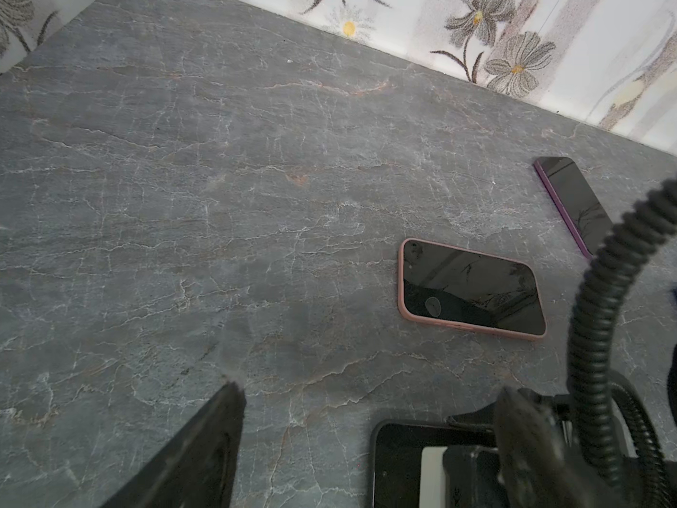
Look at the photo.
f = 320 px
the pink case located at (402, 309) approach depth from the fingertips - 6.0 inches
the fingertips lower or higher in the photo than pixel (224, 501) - Higher
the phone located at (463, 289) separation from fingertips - 8.9 inches
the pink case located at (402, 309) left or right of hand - Right
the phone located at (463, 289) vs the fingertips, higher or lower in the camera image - Higher
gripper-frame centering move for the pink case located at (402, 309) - Right: 1.2 inches; down: 4.0 inches
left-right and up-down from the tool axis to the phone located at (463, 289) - Right: 3.6 inches; down: 4.1 inches
